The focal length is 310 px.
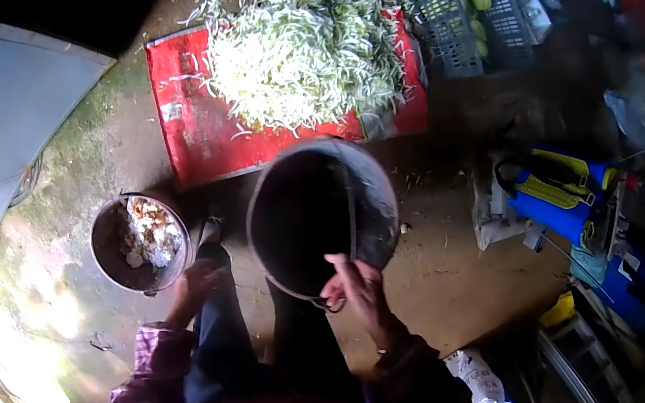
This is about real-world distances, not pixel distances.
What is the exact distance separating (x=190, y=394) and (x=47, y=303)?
1064 millimetres

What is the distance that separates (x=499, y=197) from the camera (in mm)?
1156

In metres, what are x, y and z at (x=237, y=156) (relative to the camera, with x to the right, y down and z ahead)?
(-0.269, -0.150, 0.948)

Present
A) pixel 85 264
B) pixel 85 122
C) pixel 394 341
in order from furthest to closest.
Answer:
pixel 85 264 → pixel 85 122 → pixel 394 341

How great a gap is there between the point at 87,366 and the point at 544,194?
217.6 cm

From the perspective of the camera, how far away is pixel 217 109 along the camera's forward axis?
0.907 metres

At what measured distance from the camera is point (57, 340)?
0.901m

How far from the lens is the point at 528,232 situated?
1.252 meters

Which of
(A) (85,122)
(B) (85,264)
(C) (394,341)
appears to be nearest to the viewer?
(C) (394,341)

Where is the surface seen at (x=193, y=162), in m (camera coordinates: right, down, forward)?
(-0.405, -0.132, 0.908)

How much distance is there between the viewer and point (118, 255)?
2.689ft

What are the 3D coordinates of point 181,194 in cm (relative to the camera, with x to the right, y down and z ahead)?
(-46.0, -3.0, 92.5)

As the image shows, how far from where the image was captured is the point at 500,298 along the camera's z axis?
1.398 meters

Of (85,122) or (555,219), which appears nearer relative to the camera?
(85,122)

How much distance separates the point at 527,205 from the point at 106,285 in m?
1.751

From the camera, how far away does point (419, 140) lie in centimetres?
110.3

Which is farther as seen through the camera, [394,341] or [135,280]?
[135,280]

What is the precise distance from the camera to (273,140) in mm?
971

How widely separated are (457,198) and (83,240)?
4.977ft

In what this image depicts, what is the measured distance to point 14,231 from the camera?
2.430 ft

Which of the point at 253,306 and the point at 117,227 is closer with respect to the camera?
the point at 117,227

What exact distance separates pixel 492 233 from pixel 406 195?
1.621 ft

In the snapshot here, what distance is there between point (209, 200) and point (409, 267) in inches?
33.65
